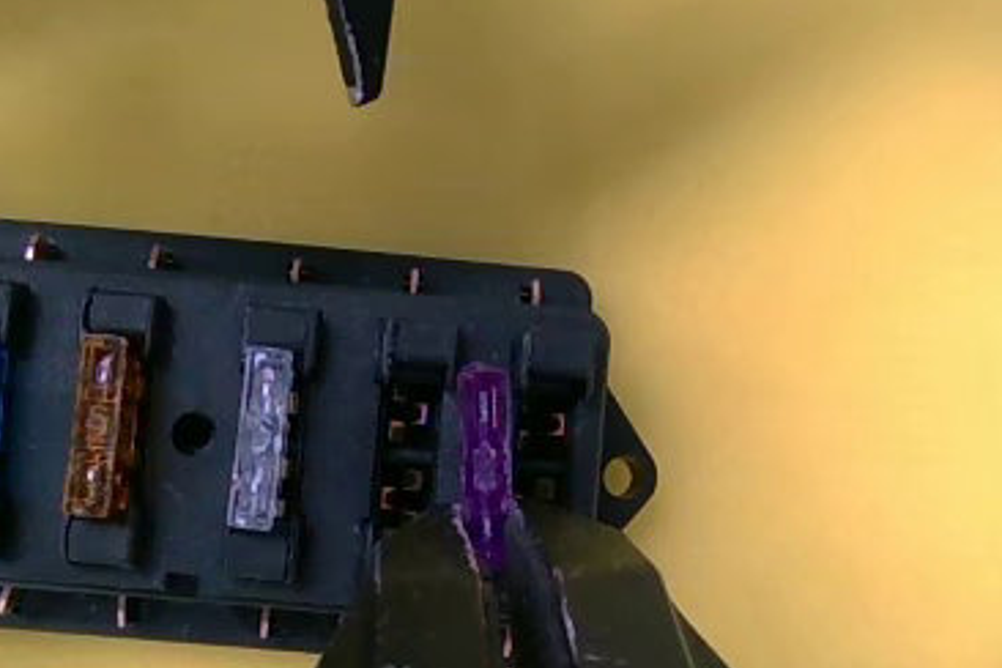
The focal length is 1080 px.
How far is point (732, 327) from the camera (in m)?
0.149
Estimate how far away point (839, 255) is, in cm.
15.1
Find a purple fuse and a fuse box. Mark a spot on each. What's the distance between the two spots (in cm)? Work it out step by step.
Purple fuse: pixel (485, 392), depth ≈ 10.9 cm
Fuse box: pixel (231, 414), depth ≈ 12.5 cm
Offset across the image ≈ 2.8 cm
Depth offset = 12.5 − 10.9 = 1.6 cm
Straight-line distance = √(offset across the image² + depth offset²) = √(2.8² + 1.6²) = 3.2 cm
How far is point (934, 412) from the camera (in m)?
0.150
